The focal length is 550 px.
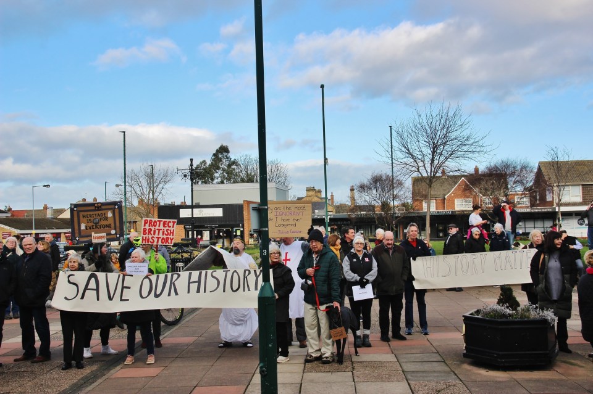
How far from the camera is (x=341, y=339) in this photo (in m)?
8.41

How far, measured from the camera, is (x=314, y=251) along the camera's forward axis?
838cm

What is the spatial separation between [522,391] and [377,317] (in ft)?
19.2

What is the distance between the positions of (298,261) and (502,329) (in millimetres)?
3768

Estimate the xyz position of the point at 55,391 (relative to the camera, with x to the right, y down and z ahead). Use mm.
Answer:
(-3160, 2564, 7160)

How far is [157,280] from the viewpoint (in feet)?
30.1

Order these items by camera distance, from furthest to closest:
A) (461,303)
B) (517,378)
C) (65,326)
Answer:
(461,303) > (65,326) > (517,378)

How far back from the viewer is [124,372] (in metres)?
8.09

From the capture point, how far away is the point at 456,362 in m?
7.91

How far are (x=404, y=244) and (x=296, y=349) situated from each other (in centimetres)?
309

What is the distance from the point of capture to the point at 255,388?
23.2ft

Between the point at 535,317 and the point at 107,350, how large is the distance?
22.4ft

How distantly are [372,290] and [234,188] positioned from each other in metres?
61.6

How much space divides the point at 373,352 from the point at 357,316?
803mm

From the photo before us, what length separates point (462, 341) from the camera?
30.2ft

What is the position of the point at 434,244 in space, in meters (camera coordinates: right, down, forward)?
(10.21, 3.52, 40.31)

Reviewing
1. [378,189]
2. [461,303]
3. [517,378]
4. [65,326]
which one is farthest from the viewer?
[378,189]

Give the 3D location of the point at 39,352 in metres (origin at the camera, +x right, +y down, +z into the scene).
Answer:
(-4.20, 2.55, 8.91)

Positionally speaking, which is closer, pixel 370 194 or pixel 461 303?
pixel 461 303

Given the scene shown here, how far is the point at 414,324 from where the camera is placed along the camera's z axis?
11.0m

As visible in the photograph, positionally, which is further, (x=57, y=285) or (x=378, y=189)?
(x=378, y=189)

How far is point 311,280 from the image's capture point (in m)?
8.34

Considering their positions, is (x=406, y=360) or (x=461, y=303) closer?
(x=406, y=360)
